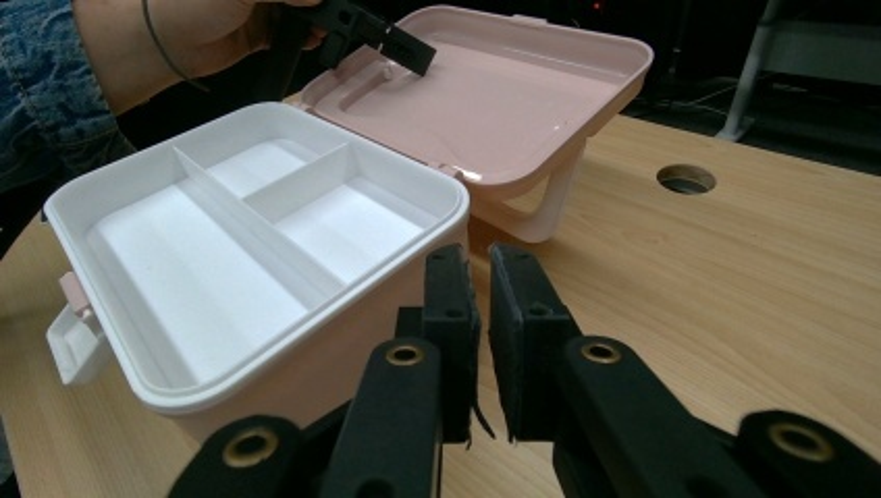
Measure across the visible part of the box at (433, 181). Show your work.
True size ≈ 35.4 cm
Edge pixels: (59, 367), (640, 80)
Apparent size = √((640 - 59)² + (367 - 80)²) = 648 px
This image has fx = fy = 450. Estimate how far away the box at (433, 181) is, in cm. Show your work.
Distance from the camera = focal length × true size / apparent size = 450 × 35.4 / 648 = 24.6 cm
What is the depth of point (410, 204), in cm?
25.1
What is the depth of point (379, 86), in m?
0.371
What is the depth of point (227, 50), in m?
0.329
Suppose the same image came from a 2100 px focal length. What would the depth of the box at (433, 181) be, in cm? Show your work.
Distance from the camera = focal length × true size / apparent size = 2100 × 35.4 / 648 = 114.7 cm
